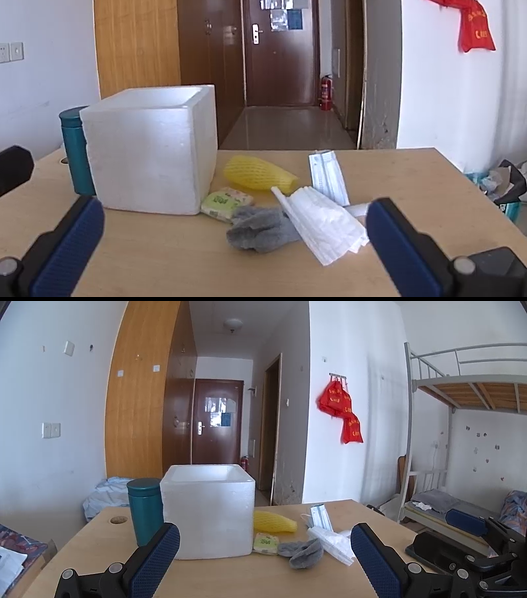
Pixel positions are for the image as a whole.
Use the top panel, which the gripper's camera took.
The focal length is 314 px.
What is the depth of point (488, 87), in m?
1.406
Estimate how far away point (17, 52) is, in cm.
119.8
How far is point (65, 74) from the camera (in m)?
1.572
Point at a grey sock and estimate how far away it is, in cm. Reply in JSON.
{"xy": [260, 229], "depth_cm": 33.7}
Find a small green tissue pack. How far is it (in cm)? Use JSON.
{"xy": [227, 203], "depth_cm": 42.0}
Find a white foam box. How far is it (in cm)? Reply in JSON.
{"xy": [153, 152], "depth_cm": 40.9}
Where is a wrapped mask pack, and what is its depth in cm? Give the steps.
Pixel: (327, 178)
Edges: (312, 184), (343, 176)
Span in the image = √((343 − 312)² + (184 − 176)²) = 32 px
Actual span ≈ 4.6 cm
Distance = focal length × actual span ÷ span in the image = 314 × 4.6 ÷ 32 = 45.1 cm
